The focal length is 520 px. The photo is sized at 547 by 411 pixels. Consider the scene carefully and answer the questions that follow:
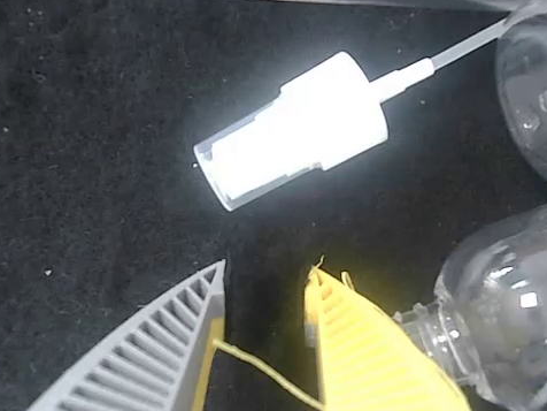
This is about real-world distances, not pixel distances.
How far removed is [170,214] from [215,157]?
2.3cm

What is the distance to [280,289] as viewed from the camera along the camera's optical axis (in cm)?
13.8

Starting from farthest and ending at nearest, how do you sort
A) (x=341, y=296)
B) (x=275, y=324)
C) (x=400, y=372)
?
(x=275, y=324)
(x=341, y=296)
(x=400, y=372)

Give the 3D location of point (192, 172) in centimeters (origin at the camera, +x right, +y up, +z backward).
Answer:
(-2.2, 0.9, -14.1)

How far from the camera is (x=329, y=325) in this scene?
107mm

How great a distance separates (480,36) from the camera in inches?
5.43

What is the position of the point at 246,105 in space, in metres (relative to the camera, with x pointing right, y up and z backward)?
(-0.007, 0.027, -0.142)

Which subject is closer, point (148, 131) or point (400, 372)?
point (400, 372)

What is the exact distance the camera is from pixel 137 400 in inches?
3.44

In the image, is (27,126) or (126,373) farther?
(27,126)

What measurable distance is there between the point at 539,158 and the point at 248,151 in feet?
0.235

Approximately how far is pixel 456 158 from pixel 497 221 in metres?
0.019

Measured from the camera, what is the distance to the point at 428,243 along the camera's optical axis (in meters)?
0.136

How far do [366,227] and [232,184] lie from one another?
0.123 feet

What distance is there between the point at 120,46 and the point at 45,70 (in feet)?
0.071

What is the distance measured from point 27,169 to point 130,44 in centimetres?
4.4

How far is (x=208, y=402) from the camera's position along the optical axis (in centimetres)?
13.7

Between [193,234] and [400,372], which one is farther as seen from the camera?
[193,234]

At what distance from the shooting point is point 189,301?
0.378 feet

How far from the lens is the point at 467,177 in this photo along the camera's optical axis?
0.446 ft

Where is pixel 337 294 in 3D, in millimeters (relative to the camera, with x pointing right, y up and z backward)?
(14, -19, -114)

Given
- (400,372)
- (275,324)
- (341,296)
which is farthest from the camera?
(275,324)

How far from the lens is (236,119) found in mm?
142
